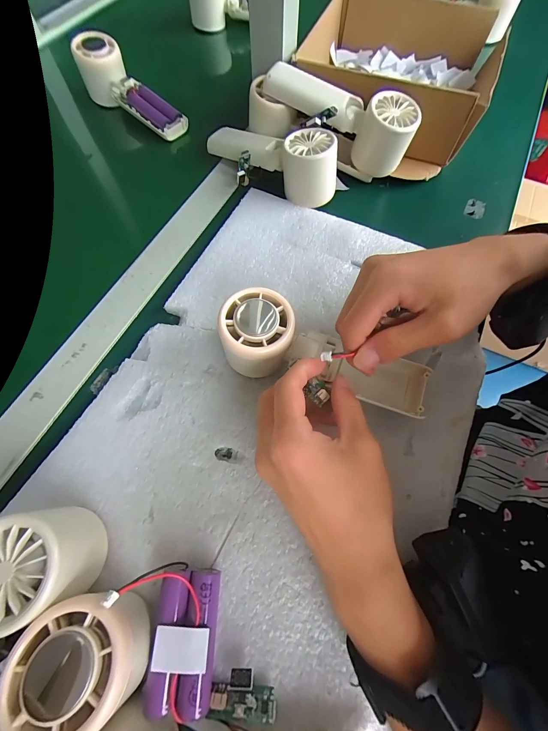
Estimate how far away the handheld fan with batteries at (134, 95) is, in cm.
40.5
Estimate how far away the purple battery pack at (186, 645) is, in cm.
18.2
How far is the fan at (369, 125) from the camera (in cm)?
33.9
